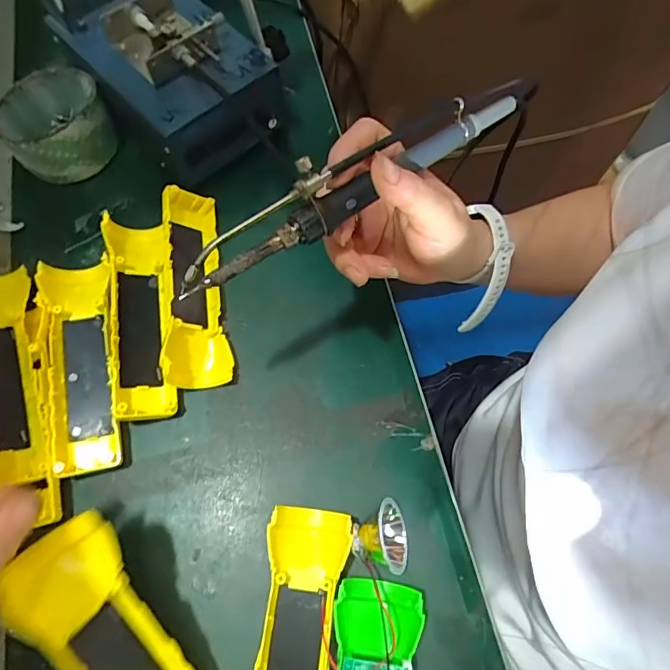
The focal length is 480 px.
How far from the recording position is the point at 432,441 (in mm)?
347

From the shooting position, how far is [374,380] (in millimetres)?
371

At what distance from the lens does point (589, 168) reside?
2.769 ft

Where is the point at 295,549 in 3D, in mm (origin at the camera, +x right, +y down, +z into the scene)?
(-26, 143, 320)

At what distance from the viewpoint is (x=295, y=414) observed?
0.358 metres

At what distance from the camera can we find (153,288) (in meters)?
0.387

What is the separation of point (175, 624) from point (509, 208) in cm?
81.6

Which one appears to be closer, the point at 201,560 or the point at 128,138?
the point at 201,560

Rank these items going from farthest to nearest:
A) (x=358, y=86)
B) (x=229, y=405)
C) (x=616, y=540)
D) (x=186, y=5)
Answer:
(x=358, y=86)
(x=186, y=5)
(x=229, y=405)
(x=616, y=540)

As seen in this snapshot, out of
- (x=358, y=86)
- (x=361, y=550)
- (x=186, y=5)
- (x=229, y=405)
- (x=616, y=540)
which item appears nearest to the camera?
(x=616, y=540)

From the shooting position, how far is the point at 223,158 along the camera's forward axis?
38.9 centimetres

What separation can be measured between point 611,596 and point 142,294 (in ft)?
1.172

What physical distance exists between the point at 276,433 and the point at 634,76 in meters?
0.713

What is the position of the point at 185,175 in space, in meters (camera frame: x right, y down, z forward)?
(-0.127, -0.135, 0.408)

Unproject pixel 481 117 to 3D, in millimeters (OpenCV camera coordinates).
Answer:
(84, -124, 275)

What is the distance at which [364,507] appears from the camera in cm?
33.4

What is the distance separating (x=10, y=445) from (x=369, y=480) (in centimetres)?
24.9

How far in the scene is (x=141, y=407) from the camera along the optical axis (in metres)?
0.347

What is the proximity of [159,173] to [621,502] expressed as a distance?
0.417 meters

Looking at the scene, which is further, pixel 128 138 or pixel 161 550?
pixel 128 138

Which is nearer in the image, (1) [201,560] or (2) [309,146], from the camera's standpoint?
(1) [201,560]

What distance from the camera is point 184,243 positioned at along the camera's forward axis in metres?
0.403

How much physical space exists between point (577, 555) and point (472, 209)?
0.218m
